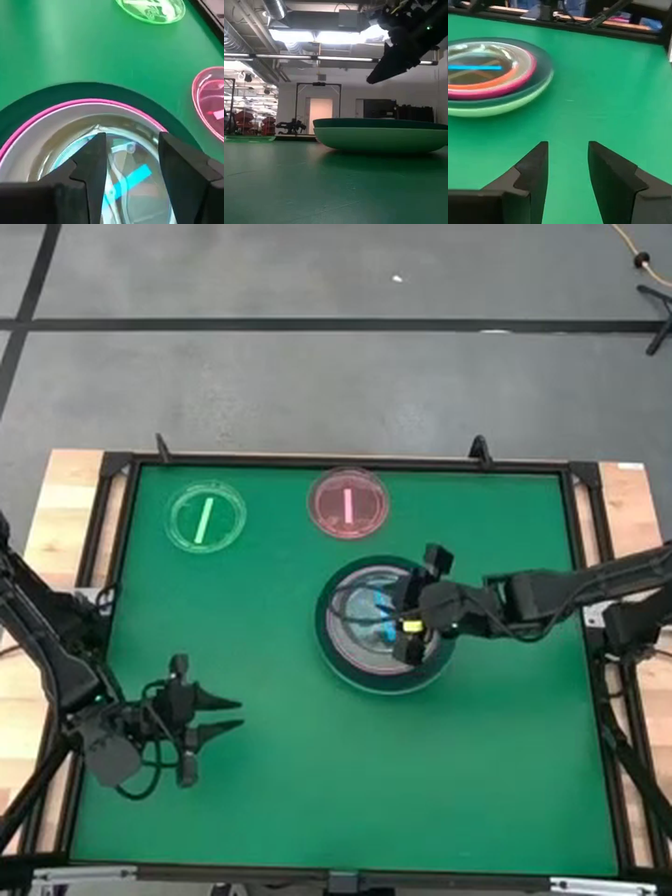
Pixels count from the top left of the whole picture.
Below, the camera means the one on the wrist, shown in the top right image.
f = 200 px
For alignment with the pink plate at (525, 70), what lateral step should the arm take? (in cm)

left by 4.9

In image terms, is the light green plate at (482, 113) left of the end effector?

Yes.

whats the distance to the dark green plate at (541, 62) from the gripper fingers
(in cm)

27.9

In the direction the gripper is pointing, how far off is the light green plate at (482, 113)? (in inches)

6.2

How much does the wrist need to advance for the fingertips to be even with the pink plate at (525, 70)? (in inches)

9.4

